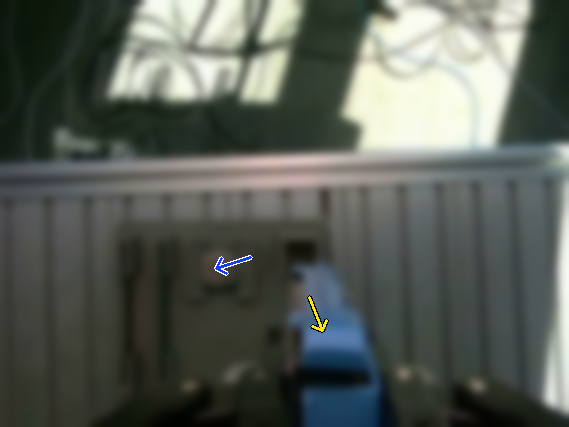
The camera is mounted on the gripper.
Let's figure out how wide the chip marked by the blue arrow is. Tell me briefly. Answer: Somewhere near 0.033 m.
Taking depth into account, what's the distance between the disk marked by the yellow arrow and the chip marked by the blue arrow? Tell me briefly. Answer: I get 0.283 m.
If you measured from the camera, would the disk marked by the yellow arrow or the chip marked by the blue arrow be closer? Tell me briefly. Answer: The closer one is the disk.
